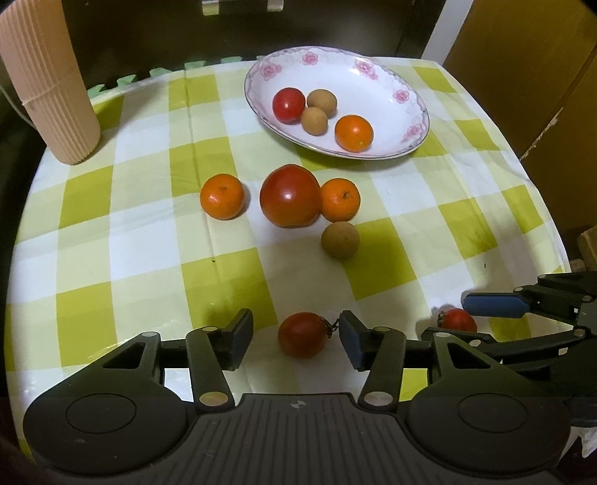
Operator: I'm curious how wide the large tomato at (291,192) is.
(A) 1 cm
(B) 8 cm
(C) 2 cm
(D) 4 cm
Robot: (D) 4 cm
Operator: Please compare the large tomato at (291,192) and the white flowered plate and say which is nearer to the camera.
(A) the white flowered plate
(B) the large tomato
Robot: (B) the large tomato
